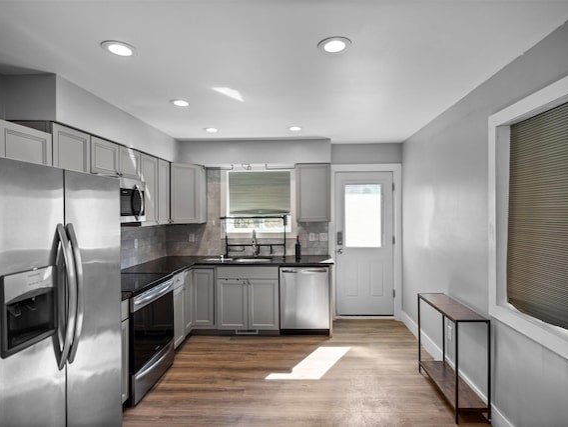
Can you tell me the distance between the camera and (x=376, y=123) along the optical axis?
145 inches

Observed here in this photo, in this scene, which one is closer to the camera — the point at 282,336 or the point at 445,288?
the point at 445,288

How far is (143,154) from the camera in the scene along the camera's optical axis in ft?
11.9

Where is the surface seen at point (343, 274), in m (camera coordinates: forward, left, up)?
(4.86, -0.86, -0.87)

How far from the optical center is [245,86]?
2.58 metres

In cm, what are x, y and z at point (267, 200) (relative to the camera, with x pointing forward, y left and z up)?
(479, 24, 18)

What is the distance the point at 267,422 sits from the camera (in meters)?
2.45

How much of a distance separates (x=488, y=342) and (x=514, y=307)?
1.04ft

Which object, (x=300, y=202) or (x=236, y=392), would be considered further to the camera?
(x=300, y=202)

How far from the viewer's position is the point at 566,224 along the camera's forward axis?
177 cm

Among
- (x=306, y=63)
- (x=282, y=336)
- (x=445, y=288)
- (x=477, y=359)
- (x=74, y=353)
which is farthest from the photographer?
(x=282, y=336)

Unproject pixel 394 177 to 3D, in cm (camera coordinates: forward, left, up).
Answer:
(477, -157, 51)

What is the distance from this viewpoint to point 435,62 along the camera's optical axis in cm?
214

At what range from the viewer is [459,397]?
254cm

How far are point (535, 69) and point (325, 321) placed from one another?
3222 mm

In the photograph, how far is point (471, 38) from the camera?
184 centimetres

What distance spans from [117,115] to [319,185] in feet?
8.12

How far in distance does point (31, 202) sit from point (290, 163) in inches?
133

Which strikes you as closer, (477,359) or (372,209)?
(477,359)

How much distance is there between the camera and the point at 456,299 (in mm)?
2950

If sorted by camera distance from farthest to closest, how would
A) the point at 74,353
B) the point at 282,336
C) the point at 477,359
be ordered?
the point at 282,336
the point at 477,359
the point at 74,353

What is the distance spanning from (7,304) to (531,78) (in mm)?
2826

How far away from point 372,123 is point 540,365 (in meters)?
2.61
